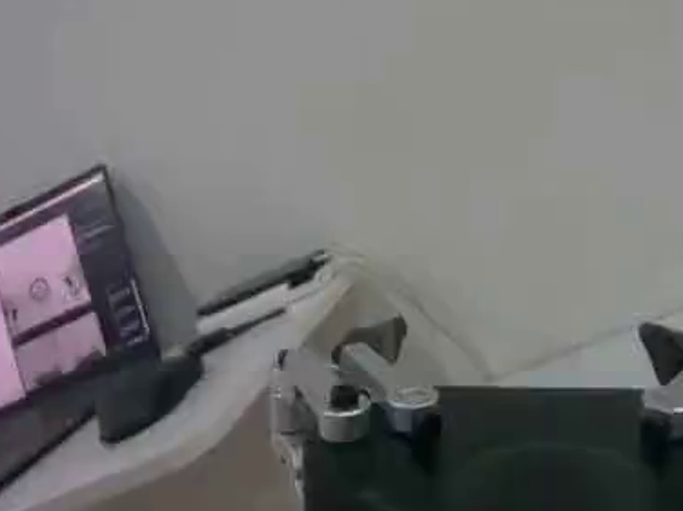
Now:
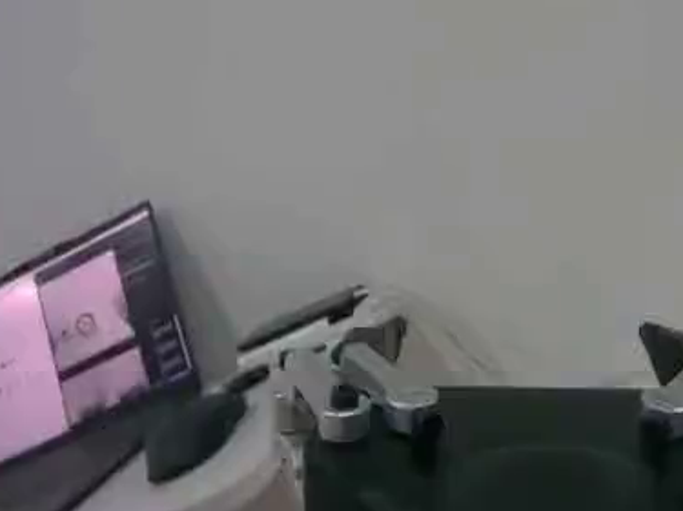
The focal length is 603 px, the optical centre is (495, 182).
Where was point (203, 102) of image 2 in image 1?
[157, 63]
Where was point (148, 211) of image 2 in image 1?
[103, 175]
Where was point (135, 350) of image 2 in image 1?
[91, 315]
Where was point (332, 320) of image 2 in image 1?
[293, 284]
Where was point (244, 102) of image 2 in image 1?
[200, 63]
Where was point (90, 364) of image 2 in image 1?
[44, 330]
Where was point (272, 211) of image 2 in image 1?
[231, 176]
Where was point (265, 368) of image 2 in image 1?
[224, 332]
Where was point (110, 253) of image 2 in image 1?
[64, 218]
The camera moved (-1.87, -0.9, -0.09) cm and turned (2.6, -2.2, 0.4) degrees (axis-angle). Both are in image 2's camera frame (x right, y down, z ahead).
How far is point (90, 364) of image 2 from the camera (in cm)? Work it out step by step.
Same point in image 1: (44, 330)
Lens distortion: small
With the camera's turn undone = (44, 330) rotated by (-2.6, 2.2, -0.4) degrees = (75, 358)
Parallax in x = 75 - 90 = -15 px
Pixels from centre = 75 - 495 = -420 px
Depth = (focal length * move right - pixels from centre * move ahead) / parallax = (603 * (-1.87) - (-420) * (-0.09)) / (-15) = (-1127.61 - 37.8) / (-15) = -1165.41 / (-15) = 77.7 cm
